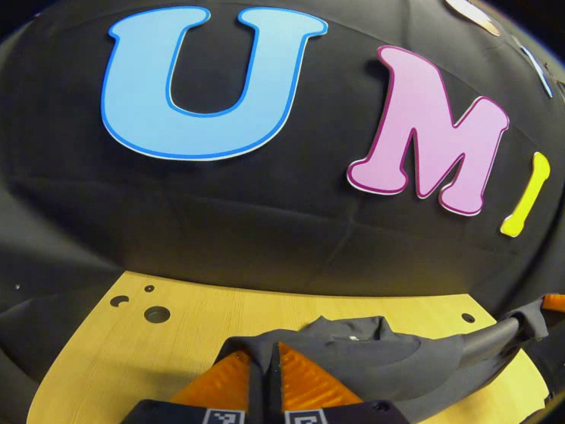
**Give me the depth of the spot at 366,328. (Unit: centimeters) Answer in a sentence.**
Relative to the camera, the spot at 366,328 sits at a depth of 45.1cm.

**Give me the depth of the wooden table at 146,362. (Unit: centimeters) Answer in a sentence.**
Relative to the camera, the wooden table at 146,362 sits at a depth of 28.4cm.

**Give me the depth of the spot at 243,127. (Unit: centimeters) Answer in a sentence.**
Relative to the camera, the spot at 243,127 sits at a depth of 31.7cm.

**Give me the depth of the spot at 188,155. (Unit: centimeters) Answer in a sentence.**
Relative to the camera, the spot at 188,155 sits at a depth of 32.3cm.

